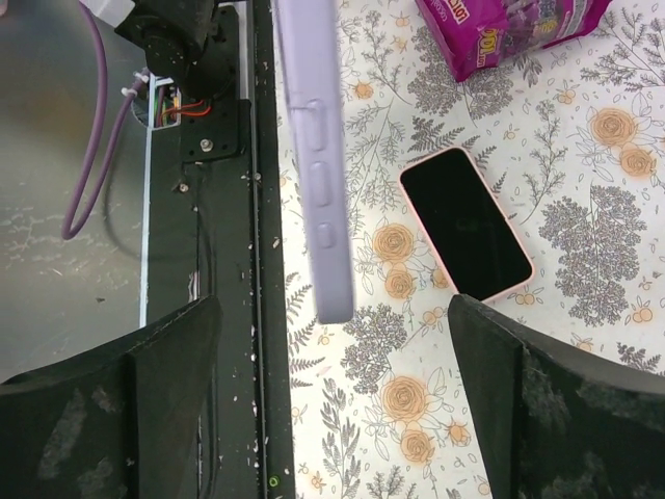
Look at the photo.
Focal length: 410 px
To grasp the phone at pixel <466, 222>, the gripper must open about 7.0 centimetres.
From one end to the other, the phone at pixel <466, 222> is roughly 14.6 centimetres.
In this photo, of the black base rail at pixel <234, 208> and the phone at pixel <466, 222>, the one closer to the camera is the phone.
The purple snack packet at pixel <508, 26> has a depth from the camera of 36.6 centimetres.
